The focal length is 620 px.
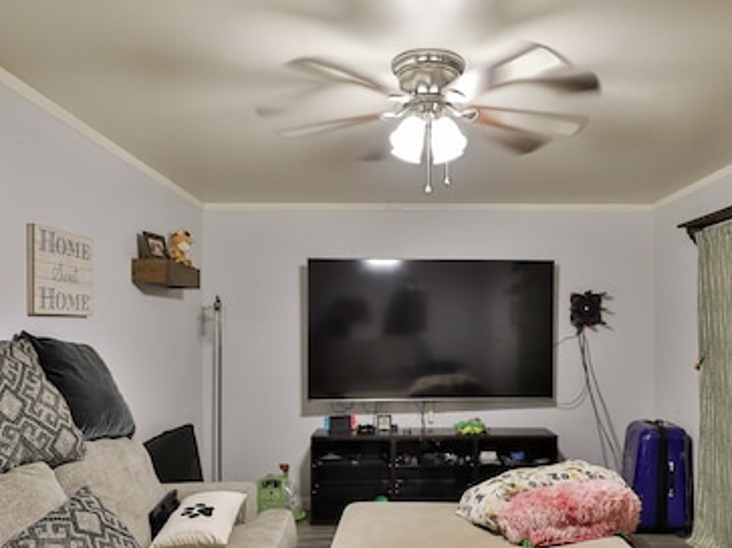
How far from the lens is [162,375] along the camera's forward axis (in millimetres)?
4054

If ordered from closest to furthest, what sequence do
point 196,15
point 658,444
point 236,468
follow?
point 196,15, point 658,444, point 236,468

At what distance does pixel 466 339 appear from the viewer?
15.4ft

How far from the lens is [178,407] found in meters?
4.31

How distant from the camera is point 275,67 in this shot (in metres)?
2.39

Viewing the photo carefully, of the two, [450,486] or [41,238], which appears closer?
[41,238]

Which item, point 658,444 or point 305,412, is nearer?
point 658,444

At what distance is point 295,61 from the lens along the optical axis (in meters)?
2.33

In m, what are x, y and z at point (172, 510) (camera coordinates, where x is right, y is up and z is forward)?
(-0.89, -1.10, 2.85)

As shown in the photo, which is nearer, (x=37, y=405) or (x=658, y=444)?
(x=37, y=405)

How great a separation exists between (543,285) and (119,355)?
3.02 meters

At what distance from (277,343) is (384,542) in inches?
101

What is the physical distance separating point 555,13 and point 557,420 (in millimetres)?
3569

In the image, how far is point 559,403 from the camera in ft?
15.7

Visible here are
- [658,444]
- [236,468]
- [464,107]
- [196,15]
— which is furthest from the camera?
[236,468]

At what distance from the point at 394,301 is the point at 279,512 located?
6.61 ft

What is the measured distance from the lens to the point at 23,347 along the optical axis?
2361mm

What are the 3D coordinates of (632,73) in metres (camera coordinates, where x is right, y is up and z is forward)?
(1.02, 0.76, 2.37)

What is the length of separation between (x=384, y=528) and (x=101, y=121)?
7.65ft

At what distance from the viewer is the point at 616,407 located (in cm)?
475

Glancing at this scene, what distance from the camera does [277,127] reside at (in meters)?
3.12

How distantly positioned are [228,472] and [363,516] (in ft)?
7.32

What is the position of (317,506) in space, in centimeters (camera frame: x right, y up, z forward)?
(-35, -171, 444)
